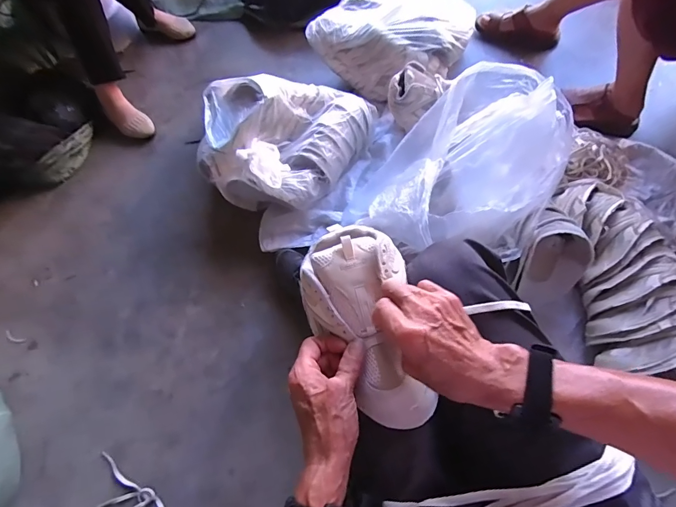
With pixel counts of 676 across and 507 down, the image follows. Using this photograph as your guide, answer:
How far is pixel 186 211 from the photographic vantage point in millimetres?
1064

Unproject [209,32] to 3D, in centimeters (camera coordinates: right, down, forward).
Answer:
(-47.7, -82.6, 144.9)

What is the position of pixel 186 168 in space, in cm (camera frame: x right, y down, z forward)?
(-44.2, -24.9, 113.8)

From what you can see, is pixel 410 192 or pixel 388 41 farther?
pixel 388 41

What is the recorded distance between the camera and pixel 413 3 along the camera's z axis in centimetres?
117.5

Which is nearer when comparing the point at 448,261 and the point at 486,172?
the point at 448,261

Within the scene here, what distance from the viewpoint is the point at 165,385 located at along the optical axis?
891 mm

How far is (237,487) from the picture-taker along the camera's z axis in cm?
82.6

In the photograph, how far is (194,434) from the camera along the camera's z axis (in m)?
0.820

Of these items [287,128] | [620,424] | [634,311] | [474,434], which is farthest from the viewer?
[287,128]

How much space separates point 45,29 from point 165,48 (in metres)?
0.359

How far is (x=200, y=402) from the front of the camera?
841mm

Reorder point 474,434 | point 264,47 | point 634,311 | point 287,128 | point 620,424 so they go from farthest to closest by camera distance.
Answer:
point 264,47
point 287,128
point 634,311
point 474,434
point 620,424

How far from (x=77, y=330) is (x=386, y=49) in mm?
1116

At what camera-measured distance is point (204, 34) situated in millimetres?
1443

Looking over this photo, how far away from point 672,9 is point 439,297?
0.946m

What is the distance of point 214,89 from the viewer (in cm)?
105.6

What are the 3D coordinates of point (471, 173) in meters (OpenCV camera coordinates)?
(0.301, -0.179, 0.864)

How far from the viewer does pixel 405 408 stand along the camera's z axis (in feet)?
1.290

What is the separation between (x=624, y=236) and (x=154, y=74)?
1510 mm

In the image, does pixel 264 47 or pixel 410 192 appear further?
pixel 264 47

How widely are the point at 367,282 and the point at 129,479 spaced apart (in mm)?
776

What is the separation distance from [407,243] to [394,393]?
1.719 ft
